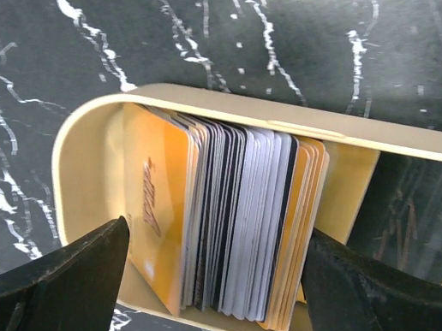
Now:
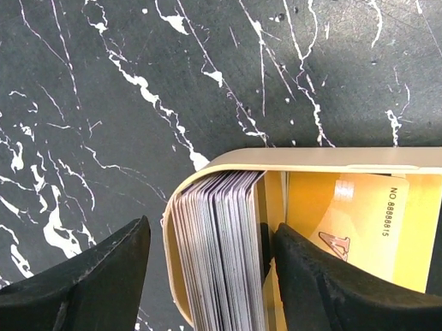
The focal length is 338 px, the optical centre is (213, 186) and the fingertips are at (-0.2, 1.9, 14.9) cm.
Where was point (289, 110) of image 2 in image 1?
[236, 30]
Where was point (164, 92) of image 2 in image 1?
[88, 5]
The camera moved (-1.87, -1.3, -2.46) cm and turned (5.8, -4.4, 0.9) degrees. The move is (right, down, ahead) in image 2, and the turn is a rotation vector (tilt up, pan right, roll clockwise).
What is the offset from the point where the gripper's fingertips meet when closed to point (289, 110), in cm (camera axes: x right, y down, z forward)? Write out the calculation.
In image 1: (236, 30)
Lens distortion: small
Corrected for the turn = (236, 30) rotated by (-5.8, 4.4, -0.9) degrees = (259, 68)
Shift in y = 68 − 110 = -42 px
Pixels from centre = 68 − 186 = -118 px
Depth = (focal length × move down − pixels from centre × move ahead) ÷ shift = (338 × (-1.3) − (-118) × (-2.46)) ÷ (-42) = (-439.4 − 290.28) ÷ (-42) = -729.68 ÷ (-42) = 17.4 cm
Right of the camera = (x − centre x) × depth ÷ focal length = (289 − 213) × 17.4 ÷ 338 = 3.9 cm
Down from the camera = (y − centre y) × depth ÷ focal length = (110 − 186) × 17.4 ÷ 338 = -3.9 cm
Offset = (right, down, depth) − fingertips = (3.9, -3.9, 17.4) − (-0.2, 1.9, 14.9) = (4.1, -5.8, 2.5) cm
Between the fingers? no
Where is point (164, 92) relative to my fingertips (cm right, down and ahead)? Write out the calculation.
In image 1: (88, 5)
Lens distortion: small
Corrected for the turn = (88, 5) rotated by (-5.8, 4.4, -0.9) degrees = (119, 52)
Shift in x = 119 − 164 = -45 px
Pixels from centre = 119 − 213 = -94 px
Depth = (focal length × move right − pixels from centre × move ahead) ÷ shift = (338 × (-1.87) − (-94) × (-2.46)) ÷ (-45) = (-632.06 − 231.24) ÷ (-45) = -863.3 ÷ (-45) = 19.2 cm
Right of the camera = (x − centre x) × depth ÷ focal length = (164 − 213) × 19.2 ÷ 338 = -2.8 cm
Down from the camera = (y − centre y) × depth ÷ focal length = (92 − 186) × 19.2 ÷ 338 = -5.3 cm
Offset = (right, down, depth) − fingertips = (-2.8, -5.3, 19.2) − (-0.2, 1.9, 14.9) = (-2.6, -7.2, 4.3) cm
Between the fingers? no
